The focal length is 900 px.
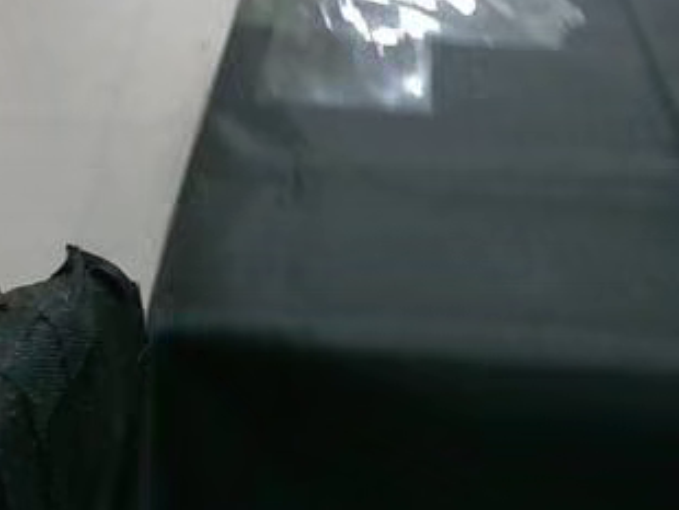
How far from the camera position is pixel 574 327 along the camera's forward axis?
0.681ft

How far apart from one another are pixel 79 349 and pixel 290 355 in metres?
0.124

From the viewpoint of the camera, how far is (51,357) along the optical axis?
7.9cm

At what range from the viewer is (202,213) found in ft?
0.774

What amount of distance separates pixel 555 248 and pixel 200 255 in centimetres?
9.1

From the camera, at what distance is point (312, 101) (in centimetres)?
27.2

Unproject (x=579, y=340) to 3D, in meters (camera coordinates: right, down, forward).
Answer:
(0.055, 0.020, 0.204)

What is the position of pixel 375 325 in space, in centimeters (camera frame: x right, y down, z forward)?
(0.8, 1.6, 20.9)

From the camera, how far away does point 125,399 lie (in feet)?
0.317

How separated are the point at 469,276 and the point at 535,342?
0.026 metres

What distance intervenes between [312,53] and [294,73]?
13 millimetres

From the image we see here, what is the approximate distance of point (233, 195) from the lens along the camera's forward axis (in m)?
0.241

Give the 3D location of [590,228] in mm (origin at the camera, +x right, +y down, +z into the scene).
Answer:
(67, -7, 236)

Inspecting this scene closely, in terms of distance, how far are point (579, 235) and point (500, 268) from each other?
0.026 m

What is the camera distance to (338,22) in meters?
0.306

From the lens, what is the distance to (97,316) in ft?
0.292

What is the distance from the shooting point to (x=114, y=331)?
9.3 cm
